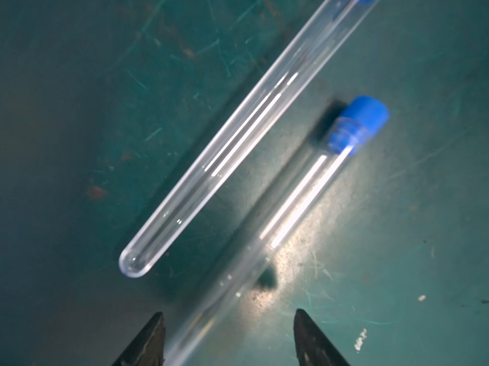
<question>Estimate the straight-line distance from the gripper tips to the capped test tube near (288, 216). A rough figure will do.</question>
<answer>That's about 5 centimeters.</answer>
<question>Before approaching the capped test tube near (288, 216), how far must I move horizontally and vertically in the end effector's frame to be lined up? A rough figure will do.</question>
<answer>The gripper should go 3 centimeters right and 3 centimeters up.</answer>
